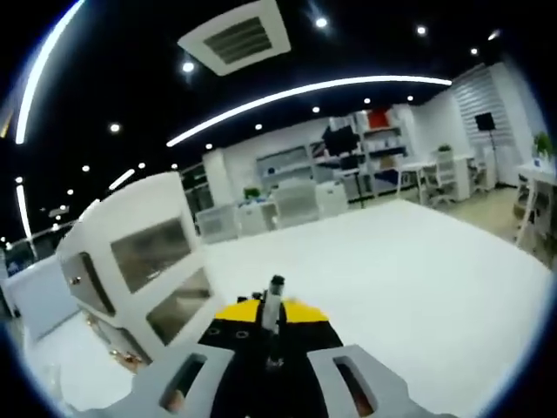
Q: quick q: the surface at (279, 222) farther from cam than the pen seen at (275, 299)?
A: yes
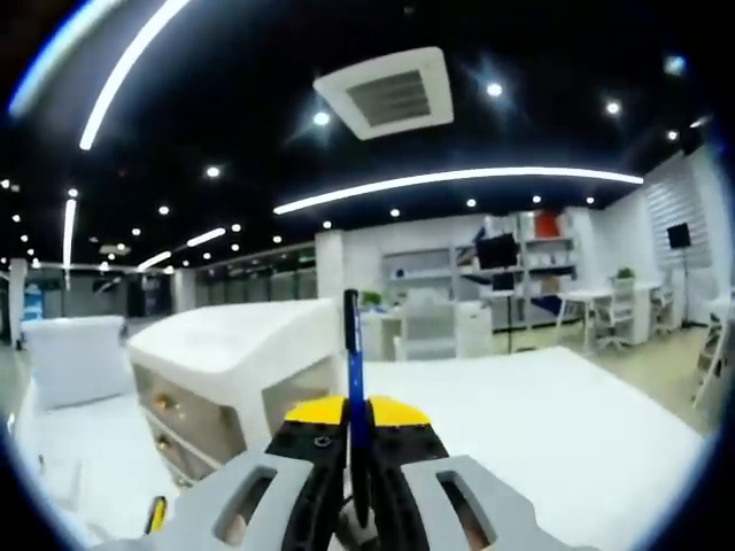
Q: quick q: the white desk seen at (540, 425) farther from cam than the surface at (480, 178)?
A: no
